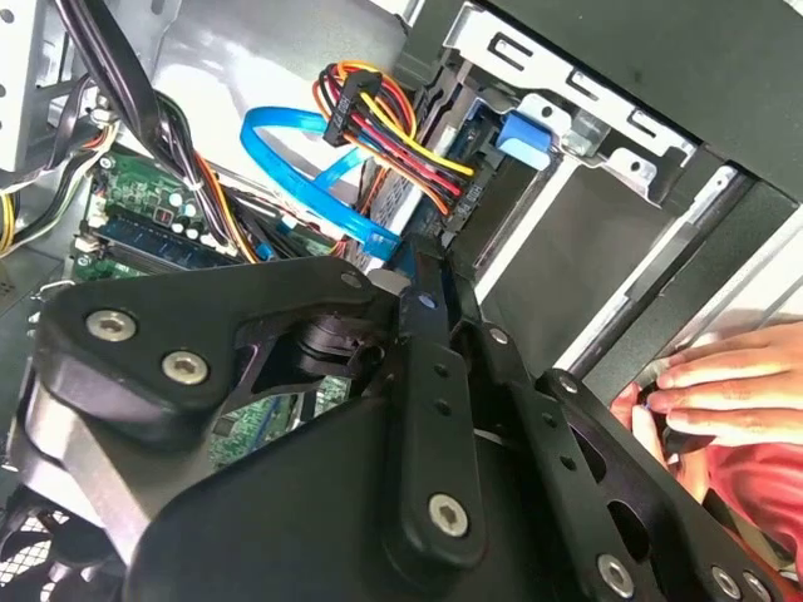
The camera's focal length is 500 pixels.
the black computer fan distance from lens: 12.1 inches
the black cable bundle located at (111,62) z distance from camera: 6.6 inches
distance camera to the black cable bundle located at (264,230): 10.5 inches
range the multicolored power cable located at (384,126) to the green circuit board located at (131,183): 8.3 inches
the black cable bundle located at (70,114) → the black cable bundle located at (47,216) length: 4.5 inches
